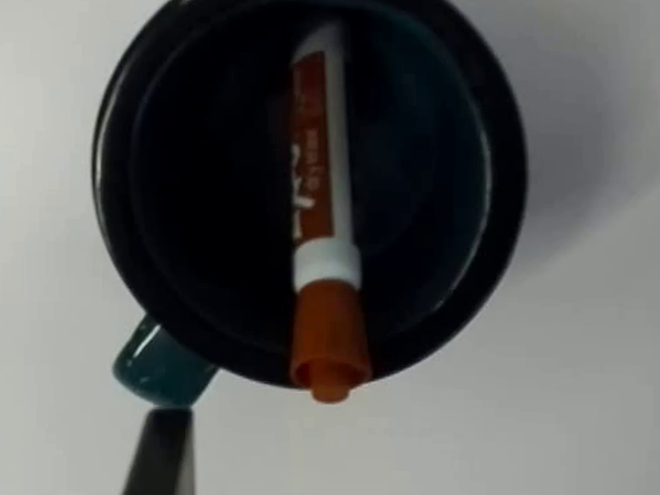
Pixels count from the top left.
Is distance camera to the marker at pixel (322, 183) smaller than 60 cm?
yes
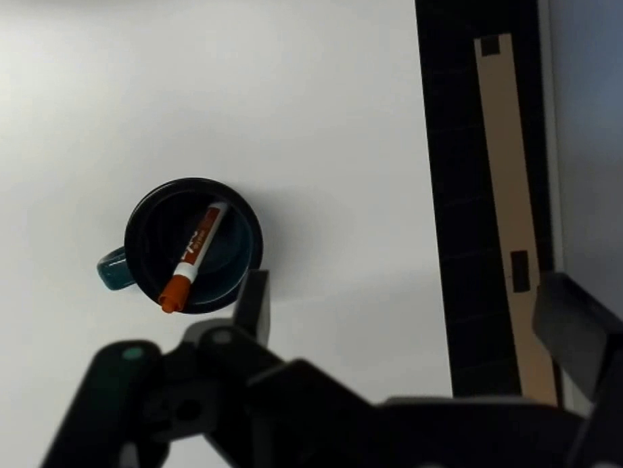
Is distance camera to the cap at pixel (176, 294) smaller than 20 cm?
no
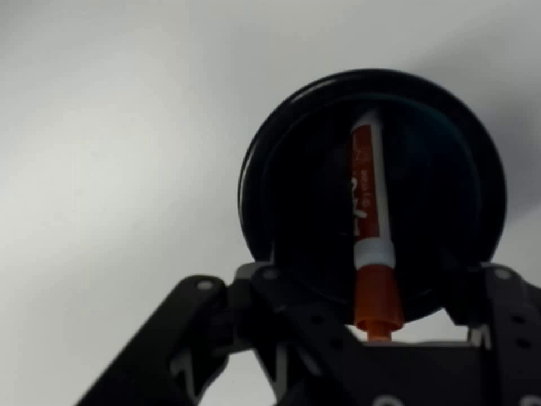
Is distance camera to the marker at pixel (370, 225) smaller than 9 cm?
no
